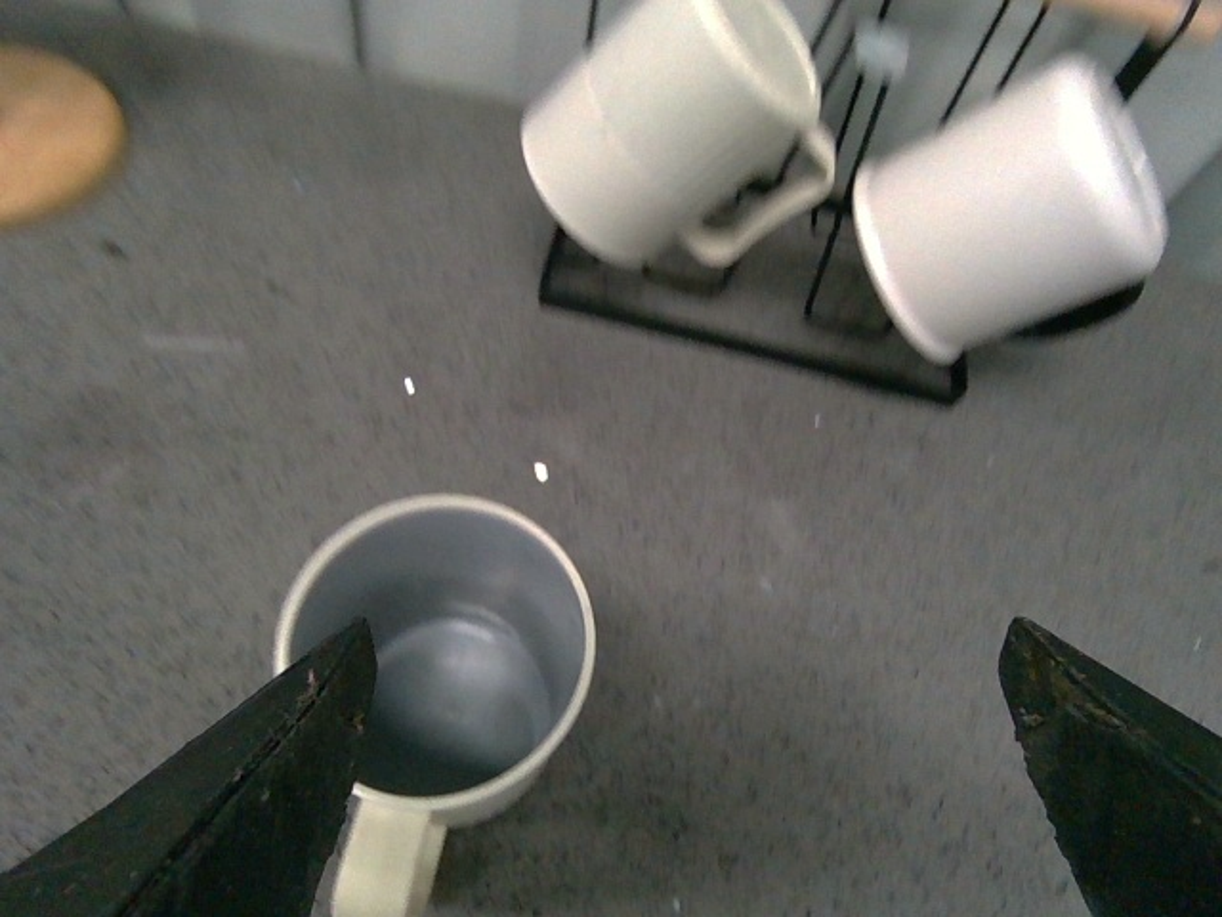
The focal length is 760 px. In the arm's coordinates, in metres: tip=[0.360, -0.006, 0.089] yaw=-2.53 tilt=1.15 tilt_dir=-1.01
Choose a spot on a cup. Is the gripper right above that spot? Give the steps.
Cup: pixel (690, 100)
Spot straight below the gripper: (561, 862)
Error right in the picture ≈ 0.024 m
Error up in the picture ≈ 0.220 m
Picture right, in the arm's axes = (cos(yaw), sin(yaw)) = (cos(-2.53), sin(-2.53)) = (-0.819, -0.574)
Picture up, in the arm's axes = (-sin(yaw), cos(yaw)) = (0.574, -0.819)
Move = error right × picture right + error up × picture up = 0.024 × (-0.819, -0.574) + 0.220 × (0.574, -0.819) = (0.107, -0.194) m
Target = tip + move = (0.360, -0.006) + (0.107, -0.194) = (0.467, -0.200) m
Length of the move = √(0.107² + (-0.194)²) = 0.222 m
Lined up (within 0.02 m)? 0.222 ≥ 0.02, so no
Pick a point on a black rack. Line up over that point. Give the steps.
Black rack: pixel (842, 335)
Spot straight below the gripper: (561, 862)
Error right in the picture ≈ 0.136 m
Error up in the picture ≈ 0.251 m
Picture right, in the arm's axes = (cos(yaw), sin(yaw)) = (cos(-2.53), sin(-2.53)) = (-0.819, -0.574)
Picture up, in the arm's axes = (-sin(yaw), cos(yaw)) = (0.574, -0.819)
Move = error right × picture right + error up × picture up = 0.136 × (-0.819, -0.574) + 0.251 × (0.574, -0.819) = (0.033, -0.284) m
Target = tip + move = (0.360, -0.006) + (0.033, -0.284) = (0.393, -0.290) m
Length of the move = √(0.033² + (-0.284)²) = 0.286 m
Lined up already (within 0.02 m)? 0.286 ≥ 0.02, so no
